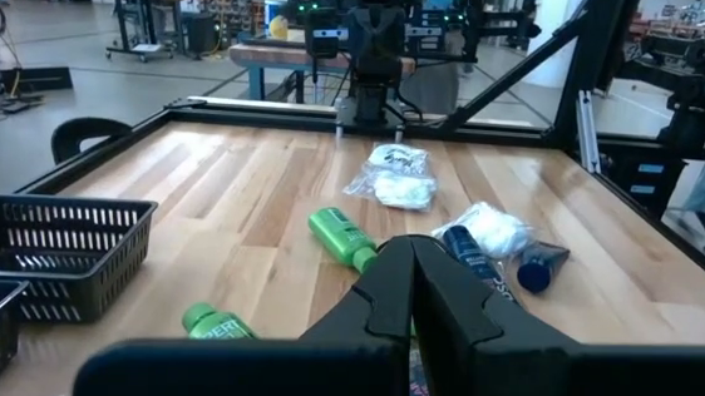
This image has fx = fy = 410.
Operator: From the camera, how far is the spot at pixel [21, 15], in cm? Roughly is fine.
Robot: 464 cm.
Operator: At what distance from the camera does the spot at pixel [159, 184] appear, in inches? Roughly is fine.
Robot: 21 in.
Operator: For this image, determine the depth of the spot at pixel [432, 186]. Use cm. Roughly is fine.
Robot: 53 cm.
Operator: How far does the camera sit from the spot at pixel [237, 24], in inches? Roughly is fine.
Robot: 164 in.
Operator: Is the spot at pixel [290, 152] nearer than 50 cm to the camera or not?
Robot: No.
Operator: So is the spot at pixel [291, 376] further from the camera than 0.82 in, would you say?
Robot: Yes.
